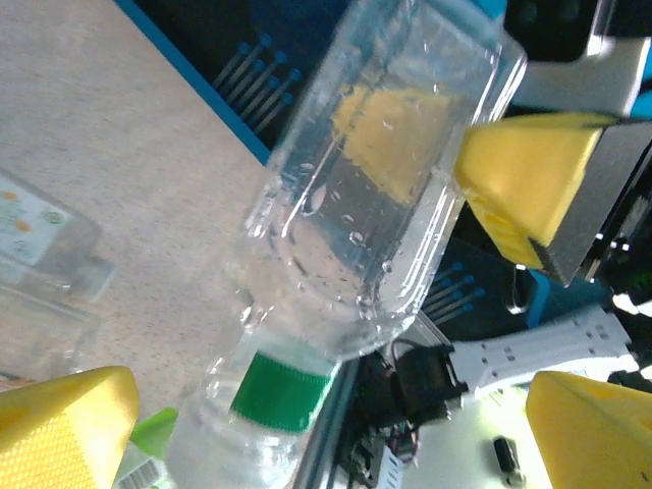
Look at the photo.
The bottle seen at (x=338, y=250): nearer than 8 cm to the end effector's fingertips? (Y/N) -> Y
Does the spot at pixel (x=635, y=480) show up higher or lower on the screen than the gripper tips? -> lower
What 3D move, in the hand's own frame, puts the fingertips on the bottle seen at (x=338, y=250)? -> right by 0.2 cm, up by 2.2 cm, forward by 2.9 cm
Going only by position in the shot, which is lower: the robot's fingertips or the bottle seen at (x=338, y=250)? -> the robot's fingertips
